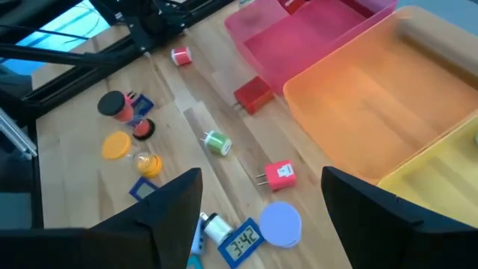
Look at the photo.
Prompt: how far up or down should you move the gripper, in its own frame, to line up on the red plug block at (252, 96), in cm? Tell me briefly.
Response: It's 3.0 cm down.

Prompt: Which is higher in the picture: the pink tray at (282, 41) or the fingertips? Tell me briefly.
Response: The pink tray at (282, 41) is higher in the picture.

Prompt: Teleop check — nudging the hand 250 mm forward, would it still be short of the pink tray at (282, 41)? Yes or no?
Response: Yes

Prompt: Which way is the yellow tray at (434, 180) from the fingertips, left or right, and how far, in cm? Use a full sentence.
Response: The lateral offset of the yellow tray at (434, 180) from the gripper fingertips is 24.5 cm right.

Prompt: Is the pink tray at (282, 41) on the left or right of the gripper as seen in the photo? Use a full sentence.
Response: Horizontally, the pink tray at (282, 41) is offset from the gripper to the right.

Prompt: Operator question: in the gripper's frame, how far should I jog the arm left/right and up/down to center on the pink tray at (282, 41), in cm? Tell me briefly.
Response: The gripper should go 7.0 cm right and 6.0 cm up.

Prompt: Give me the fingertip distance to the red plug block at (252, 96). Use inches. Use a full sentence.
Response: The red plug block at (252, 96) sits 12.7 in from the gripper's fingertips.

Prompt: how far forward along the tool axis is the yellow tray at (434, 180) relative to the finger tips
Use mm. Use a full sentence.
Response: Looking down the gripper's axis, the fingertips are behind the yellow tray at (434, 180) by 183 mm.

